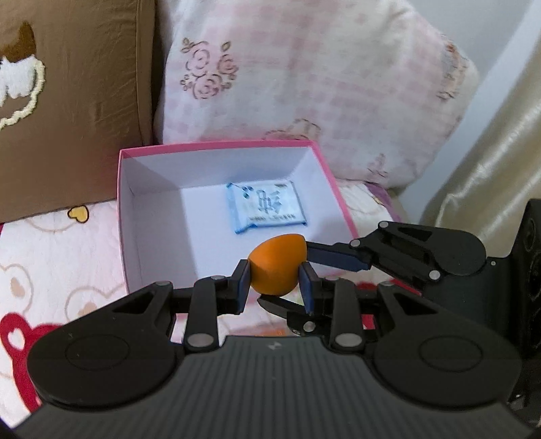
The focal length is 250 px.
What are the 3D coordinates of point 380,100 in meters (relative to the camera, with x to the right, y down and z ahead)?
(0.172, -0.176, 0.354)

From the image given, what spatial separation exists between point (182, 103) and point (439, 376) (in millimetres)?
334

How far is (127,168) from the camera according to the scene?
29.2 centimetres

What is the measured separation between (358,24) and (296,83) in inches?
4.68

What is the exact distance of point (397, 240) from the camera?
0.530 feet

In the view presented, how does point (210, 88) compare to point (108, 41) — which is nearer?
point (108, 41)

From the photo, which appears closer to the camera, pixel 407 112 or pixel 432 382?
pixel 432 382

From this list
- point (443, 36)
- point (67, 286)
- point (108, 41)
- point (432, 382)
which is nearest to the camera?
point (432, 382)

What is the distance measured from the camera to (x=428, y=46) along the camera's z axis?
28.1 cm

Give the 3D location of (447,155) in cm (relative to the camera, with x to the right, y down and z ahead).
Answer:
(63.6, -19.8, 74.9)

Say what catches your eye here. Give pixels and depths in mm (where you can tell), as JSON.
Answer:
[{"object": "orange teardrop sponge", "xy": [278, 264], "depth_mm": 155}, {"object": "blue-and-white packet", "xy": [265, 210], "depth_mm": 399}, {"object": "gold curtain", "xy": [500, 152]}, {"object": "brown pillow", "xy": [74, 101], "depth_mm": 192}, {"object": "pink checked pillow", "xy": [321, 95], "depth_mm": 328}, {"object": "open pink box", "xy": [123, 216]}]

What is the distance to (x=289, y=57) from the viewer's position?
0.265 metres

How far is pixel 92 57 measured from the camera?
17.5cm

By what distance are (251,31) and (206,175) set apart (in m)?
0.221

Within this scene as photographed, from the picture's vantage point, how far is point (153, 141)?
347 millimetres

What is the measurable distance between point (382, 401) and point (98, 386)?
2.37 inches

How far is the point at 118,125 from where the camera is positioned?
9.75 inches

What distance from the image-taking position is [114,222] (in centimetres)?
32.3
